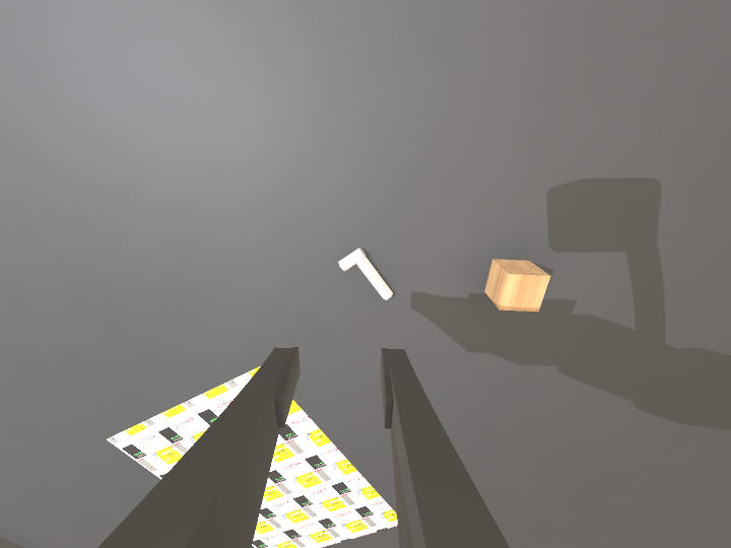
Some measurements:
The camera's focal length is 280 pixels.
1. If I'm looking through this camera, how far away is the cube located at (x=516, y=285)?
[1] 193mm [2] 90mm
1
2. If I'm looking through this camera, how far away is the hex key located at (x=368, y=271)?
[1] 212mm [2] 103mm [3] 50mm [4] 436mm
1
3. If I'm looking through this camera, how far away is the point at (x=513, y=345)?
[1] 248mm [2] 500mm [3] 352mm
1
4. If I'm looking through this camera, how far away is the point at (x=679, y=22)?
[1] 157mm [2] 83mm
1
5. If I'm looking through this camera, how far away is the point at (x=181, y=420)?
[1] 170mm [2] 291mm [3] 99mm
2
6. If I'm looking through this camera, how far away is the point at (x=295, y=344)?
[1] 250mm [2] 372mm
1
